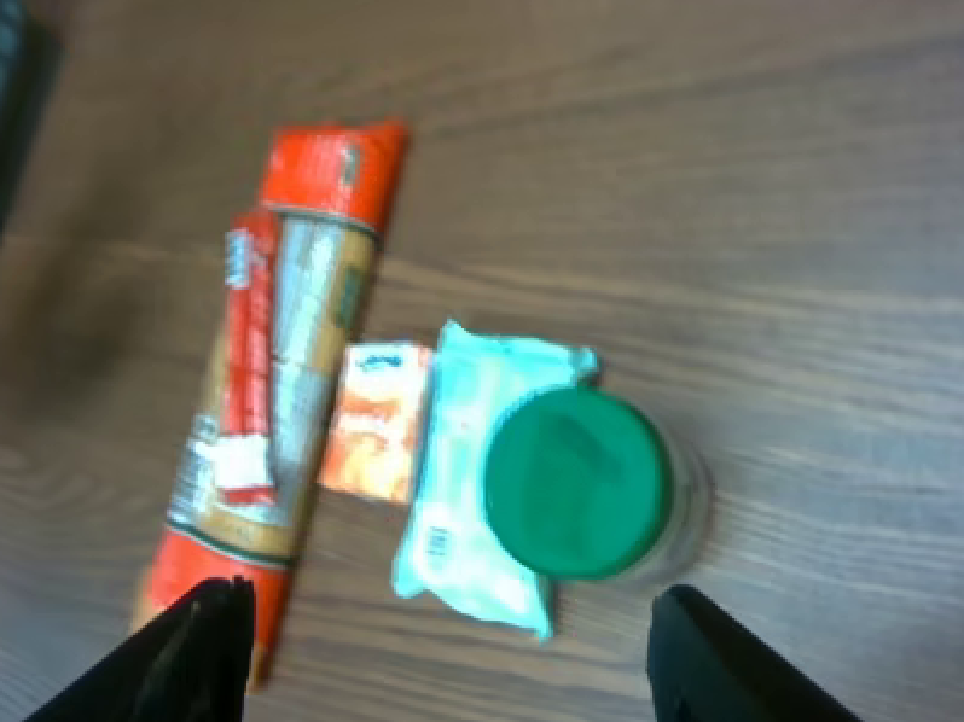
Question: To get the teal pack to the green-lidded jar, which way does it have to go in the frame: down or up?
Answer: down

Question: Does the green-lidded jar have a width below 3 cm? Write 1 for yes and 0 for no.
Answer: 0

